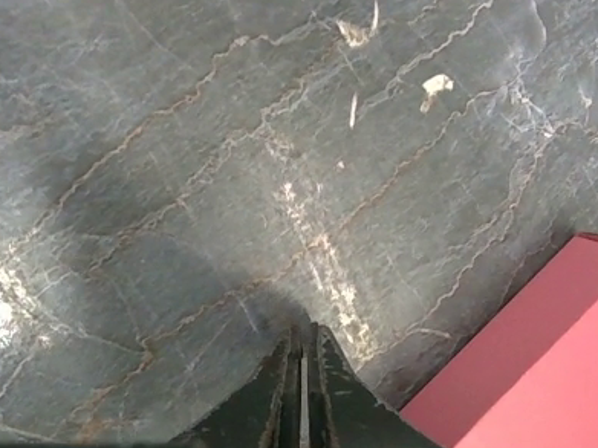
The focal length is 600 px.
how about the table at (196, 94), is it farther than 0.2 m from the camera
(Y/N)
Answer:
N.
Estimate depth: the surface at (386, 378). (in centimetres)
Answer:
16 cm.
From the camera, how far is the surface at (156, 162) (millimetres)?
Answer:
134 mm.
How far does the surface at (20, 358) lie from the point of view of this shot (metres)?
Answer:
0.13 m.
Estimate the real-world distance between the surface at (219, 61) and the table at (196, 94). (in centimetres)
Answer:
1 cm.
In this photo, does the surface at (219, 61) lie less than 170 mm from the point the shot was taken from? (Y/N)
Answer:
Y.
